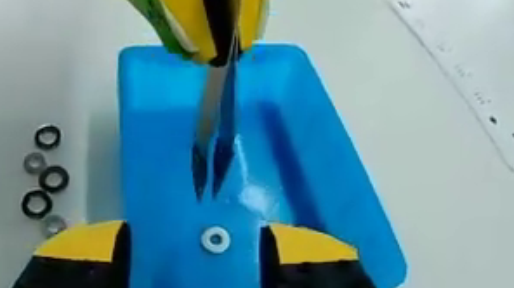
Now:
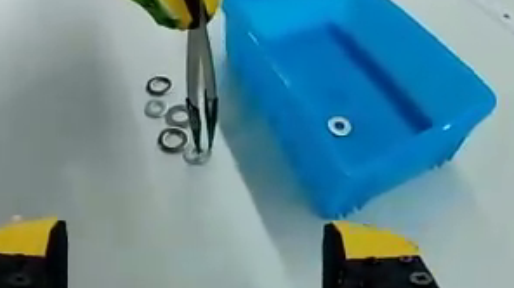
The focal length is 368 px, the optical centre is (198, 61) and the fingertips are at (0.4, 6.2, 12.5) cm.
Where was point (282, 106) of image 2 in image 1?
[148, 202]
